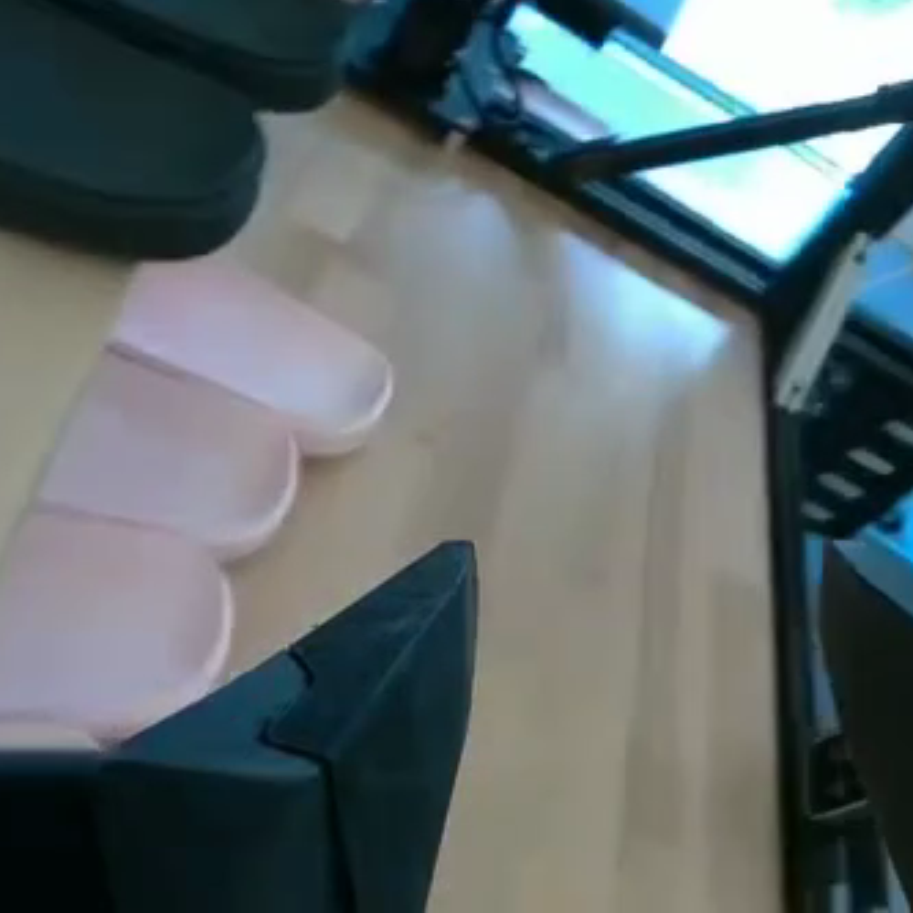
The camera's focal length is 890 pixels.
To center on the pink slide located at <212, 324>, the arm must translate left.
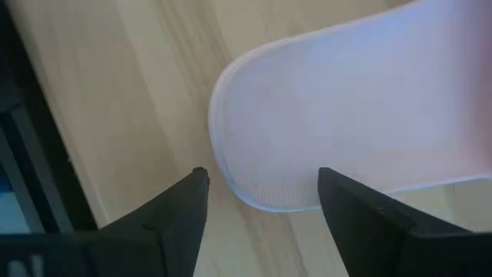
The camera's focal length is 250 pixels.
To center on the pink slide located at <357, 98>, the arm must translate right.
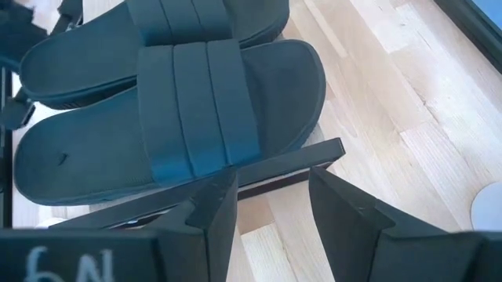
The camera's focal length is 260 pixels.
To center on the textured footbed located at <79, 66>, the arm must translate left.
